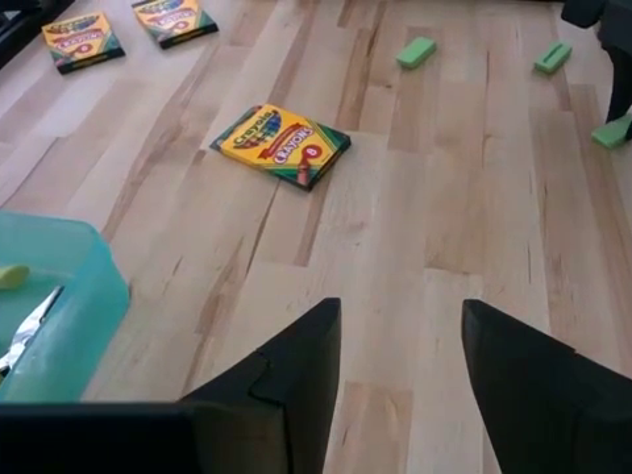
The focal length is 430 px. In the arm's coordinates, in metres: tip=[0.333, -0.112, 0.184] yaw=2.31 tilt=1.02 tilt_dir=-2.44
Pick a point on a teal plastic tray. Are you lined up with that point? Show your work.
Teal plastic tray: at (63, 328)
Where the gripper would land if lowered straight down: (362, 462)
Offset right in the picture ≈ -0.176 m
Offset up in the picture ≈ 0.061 m
Picture right, in the arm's axes = (cos(yaw), sin(yaw)) = (cos(2.31), sin(2.31)) = (-0.674, 0.739)
Picture up, in the arm's axes = (-sin(yaw), cos(yaw)) = (-0.739, -0.674)
Move = offset right * picture right + offset up * picture up = -0.176 * (-0.674, 0.739) + 0.061 * (-0.739, -0.674) = (0.074, -0.171) m
Goal = tip + move = (0.333, -0.112) + (0.074, -0.171) = (0.407, -0.283) m
Length of the move = sqrt(0.074^2 + (-0.171)^2) = 0.186 m
Lined up (within 0.02 m)? 0.186 >= 0.02, so no
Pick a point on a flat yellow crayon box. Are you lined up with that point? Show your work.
Flat yellow crayon box: at (282, 140)
Where the gripper would land if lowered straight down: (362, 462)
Offset right in the picture ≈ -0.074 m
Offset up in the picture ≈ 0.260 m
Picture right, in the arm's axes = (cos(yaw), sin(yaw)) = (cos(2.31), sin(2.31)) = (-0.674, 0.739)
Picture up, in the arm's axes = (-sin(yaw), cos(yaw)) = (-0.739, -0.674)
Move = offset right * picture right + offset up * picture up = -0.074 * (-0.674, 0.739) + 0.260 * (-0.739, -0.674) = (-0.142, -0.230) m
Goal = tip + move = (0.333, -0.112) + (-0.142, -0.230) = (0.191, -0.342) m
Length of the move = sqrt((-0.142)^2 + (-0.230)^2) = 0.270 m
Lined up (within 0.02 m)? 0.270 >= 0.02, so no
